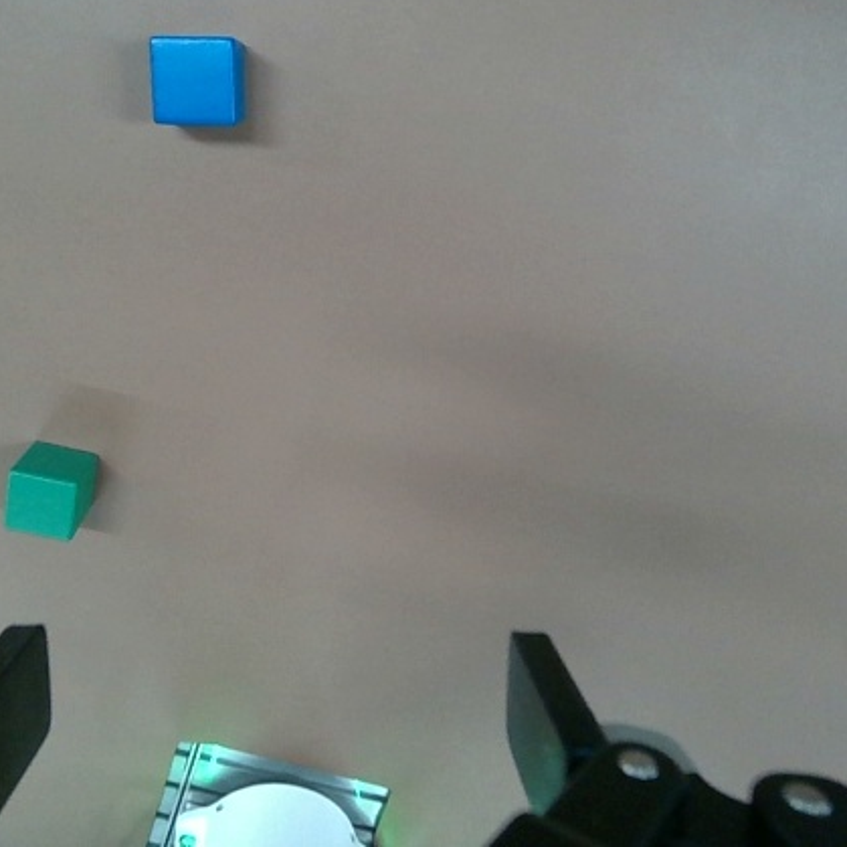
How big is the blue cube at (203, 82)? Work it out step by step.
Physical size ≈ 5.8 cm
Edge pixels: (150, 82), (247, 82)
Size in pixels = 247 - 150 = 97 px
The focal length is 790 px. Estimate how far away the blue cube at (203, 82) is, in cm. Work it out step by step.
Distance = focal length · physical size / size in pixels = 790 · 5.8 / 97 = 47.2 cm
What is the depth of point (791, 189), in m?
0.527
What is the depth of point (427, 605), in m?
0.640
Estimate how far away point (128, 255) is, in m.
0.544
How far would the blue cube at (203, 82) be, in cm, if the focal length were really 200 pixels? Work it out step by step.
Distance = focal length · physical size / size in pixels = 200 · 5.8 / 97 = 12.0 cm
